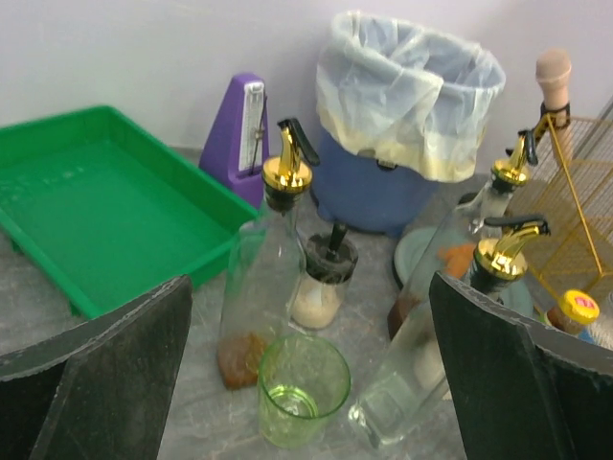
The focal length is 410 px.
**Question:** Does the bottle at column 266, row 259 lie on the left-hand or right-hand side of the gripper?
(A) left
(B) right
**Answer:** A

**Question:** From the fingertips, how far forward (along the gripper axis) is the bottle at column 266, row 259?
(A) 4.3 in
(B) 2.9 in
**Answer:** A

